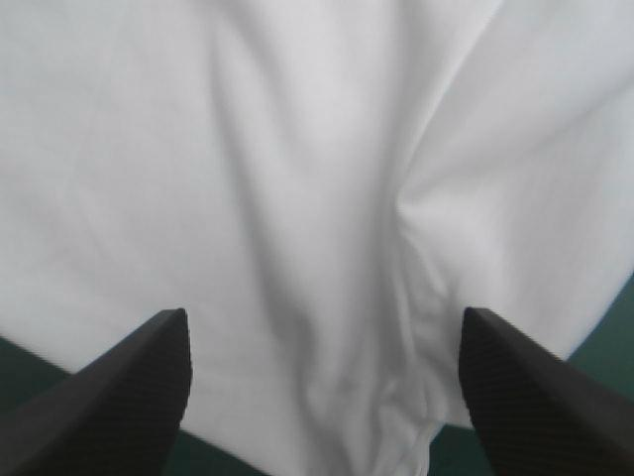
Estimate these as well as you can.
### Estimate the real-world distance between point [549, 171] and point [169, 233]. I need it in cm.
about 12.8 centimeters

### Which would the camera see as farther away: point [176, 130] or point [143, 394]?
point [176, 130]

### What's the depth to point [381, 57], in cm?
about 15.3 centimeters

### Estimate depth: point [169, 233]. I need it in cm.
about 17.6 centimeters

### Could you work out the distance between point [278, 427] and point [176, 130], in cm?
about 11.1 centimeters

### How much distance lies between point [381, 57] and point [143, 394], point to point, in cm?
about 11.5 centimeters

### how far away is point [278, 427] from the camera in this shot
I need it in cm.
about 17.6 centimeters

